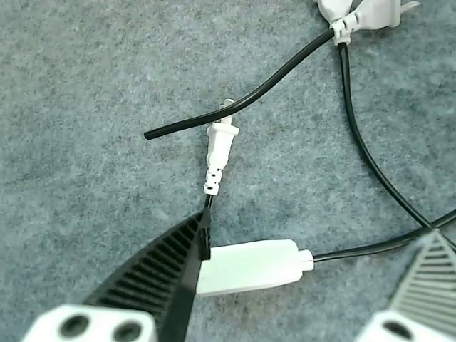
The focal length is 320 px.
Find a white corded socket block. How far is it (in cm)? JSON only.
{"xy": [266, 263], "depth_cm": 14.5}
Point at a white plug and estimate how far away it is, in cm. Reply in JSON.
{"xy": [222, 132], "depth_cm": 17.1}
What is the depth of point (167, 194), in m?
0.188
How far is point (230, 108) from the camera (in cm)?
17.1
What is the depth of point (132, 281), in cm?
8.9
